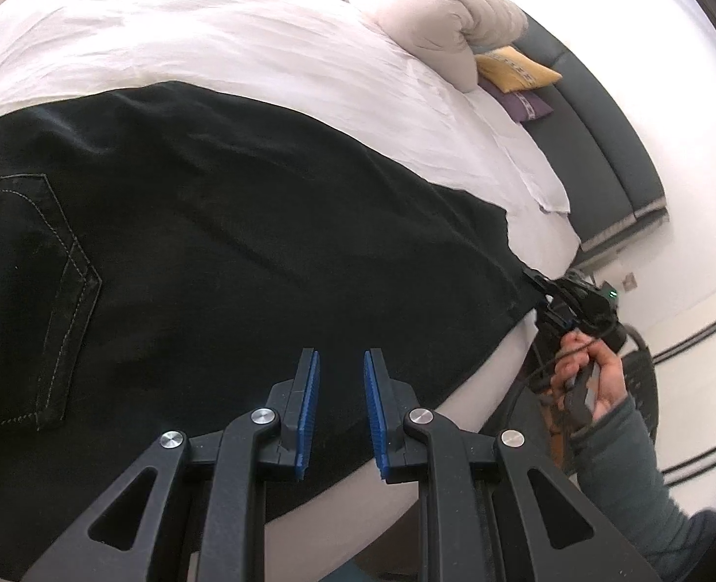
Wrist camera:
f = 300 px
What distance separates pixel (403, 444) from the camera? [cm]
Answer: 7.2 cm
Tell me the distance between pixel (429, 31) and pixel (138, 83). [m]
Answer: 0.925 m
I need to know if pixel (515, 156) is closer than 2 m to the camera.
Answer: Yes
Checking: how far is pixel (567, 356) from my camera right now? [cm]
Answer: 28.9 cm
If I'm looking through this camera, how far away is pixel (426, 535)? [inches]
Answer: 1.8 in
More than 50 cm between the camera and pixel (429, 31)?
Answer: Yes
